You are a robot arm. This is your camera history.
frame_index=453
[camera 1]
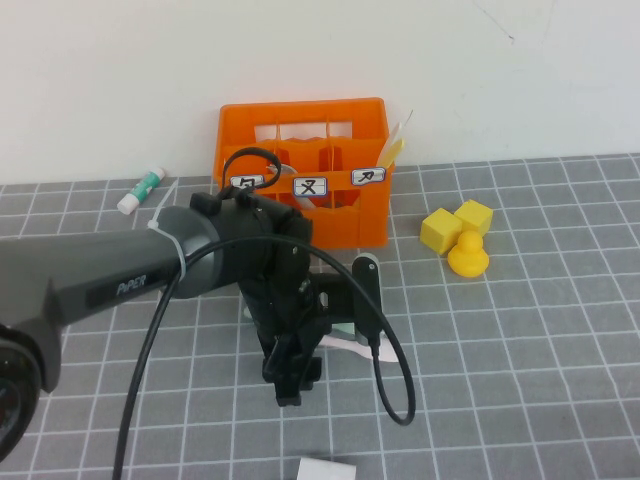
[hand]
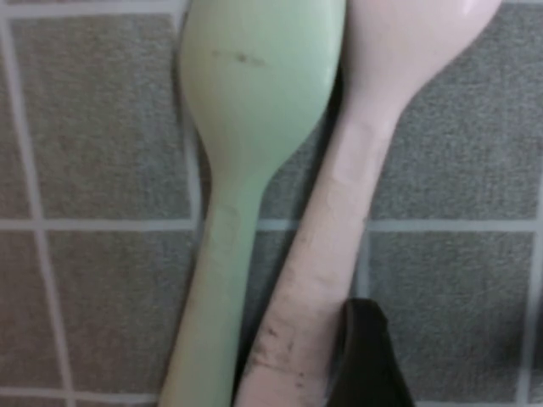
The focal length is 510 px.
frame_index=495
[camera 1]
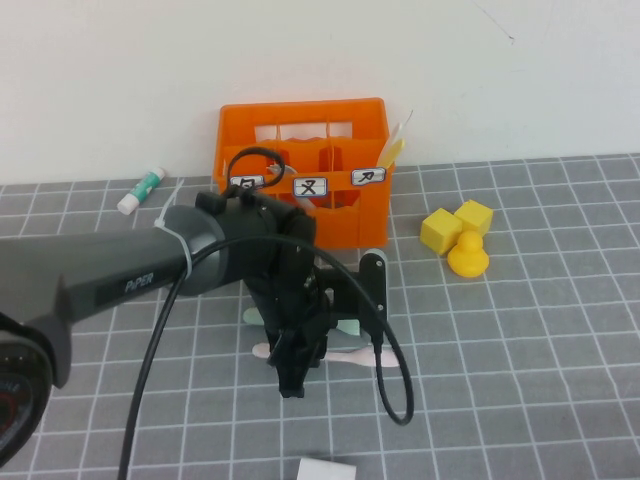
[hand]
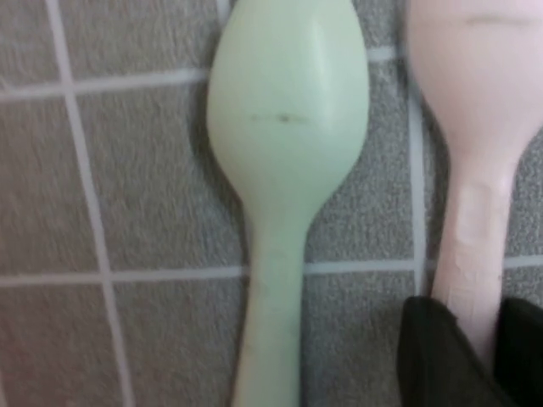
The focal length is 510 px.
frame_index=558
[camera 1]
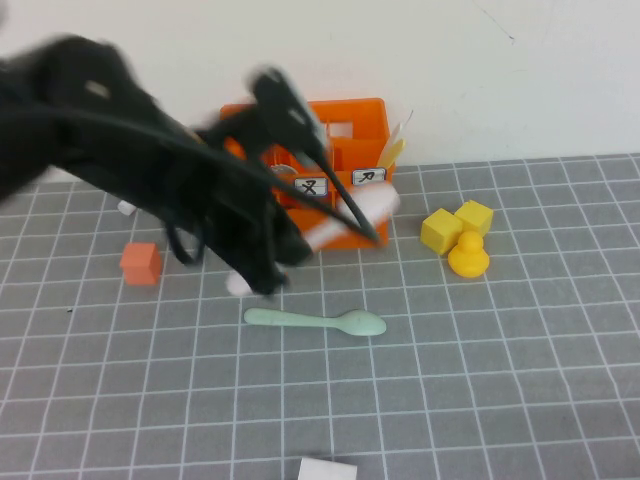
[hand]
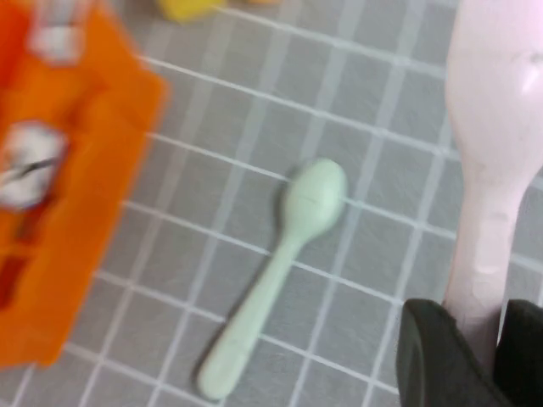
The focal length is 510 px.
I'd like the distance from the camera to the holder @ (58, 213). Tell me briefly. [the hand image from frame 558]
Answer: 0.256 m.
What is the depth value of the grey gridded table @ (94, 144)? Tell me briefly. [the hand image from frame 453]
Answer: Roughly 0.120 m from the viewpoint.
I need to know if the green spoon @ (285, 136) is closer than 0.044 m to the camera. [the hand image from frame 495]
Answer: No.
